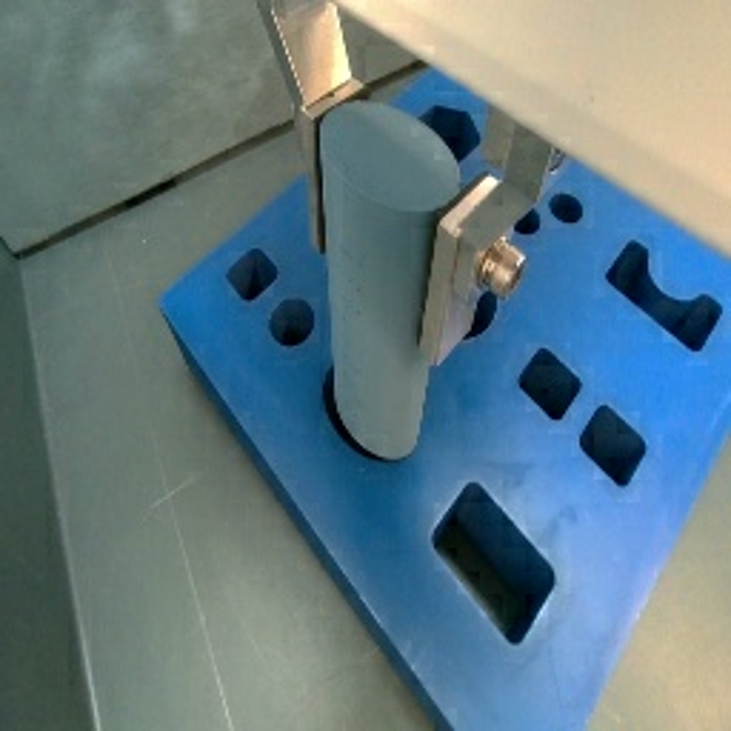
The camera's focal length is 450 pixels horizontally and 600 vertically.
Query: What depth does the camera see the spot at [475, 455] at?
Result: Its depth is about 193 millimetres.
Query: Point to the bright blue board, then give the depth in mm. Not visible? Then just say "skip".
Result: [332, 515], 184 millimetres
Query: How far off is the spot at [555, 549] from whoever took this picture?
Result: The camera is 177 millimetres from the spot at [555, 549].
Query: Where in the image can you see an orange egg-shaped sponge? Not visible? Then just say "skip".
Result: skip
